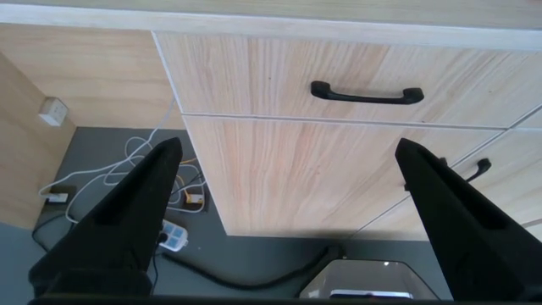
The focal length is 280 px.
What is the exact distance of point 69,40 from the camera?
76.4 cm

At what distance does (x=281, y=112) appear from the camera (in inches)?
13.74

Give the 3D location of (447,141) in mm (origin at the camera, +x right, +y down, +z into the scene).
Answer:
(258, -21, 409)

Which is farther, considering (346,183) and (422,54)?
(346,183)

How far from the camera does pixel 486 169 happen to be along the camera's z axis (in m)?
0.458

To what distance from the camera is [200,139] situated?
1.336ft

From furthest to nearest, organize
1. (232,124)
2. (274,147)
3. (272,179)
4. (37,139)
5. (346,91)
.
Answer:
(37,139) > (272,179) > (274,147) > (232,124) > (346,91)

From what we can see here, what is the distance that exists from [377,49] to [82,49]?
844mm

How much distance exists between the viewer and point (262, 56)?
0.892 ft

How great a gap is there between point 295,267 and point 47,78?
1003 mm

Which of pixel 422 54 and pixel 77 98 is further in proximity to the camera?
pixel 77 98

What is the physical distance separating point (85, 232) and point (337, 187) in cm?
52.2

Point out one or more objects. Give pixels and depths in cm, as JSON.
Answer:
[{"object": "black drawer handle", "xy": [366, 99], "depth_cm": 30.4}]

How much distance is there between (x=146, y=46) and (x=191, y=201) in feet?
1.710

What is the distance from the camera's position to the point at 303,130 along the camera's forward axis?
0.385 m

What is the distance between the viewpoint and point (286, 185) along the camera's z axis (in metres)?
0.555

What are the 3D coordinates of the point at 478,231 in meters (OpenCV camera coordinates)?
(0.060, 0.022, 0.081)

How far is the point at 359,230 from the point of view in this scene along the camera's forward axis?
87.4cm
